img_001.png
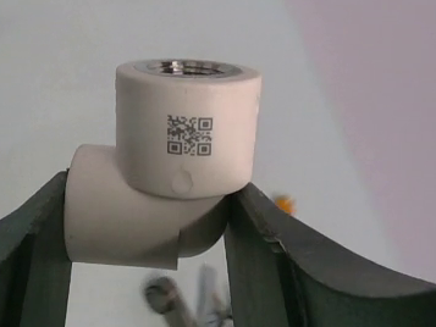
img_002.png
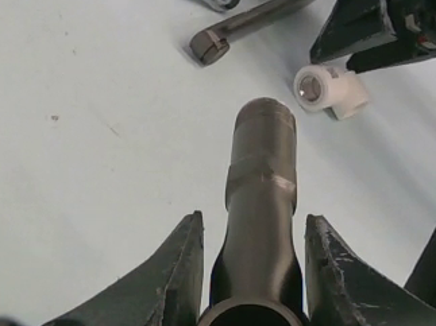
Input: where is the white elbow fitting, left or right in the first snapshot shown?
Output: left
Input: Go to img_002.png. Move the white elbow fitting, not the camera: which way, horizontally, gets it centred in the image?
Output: left
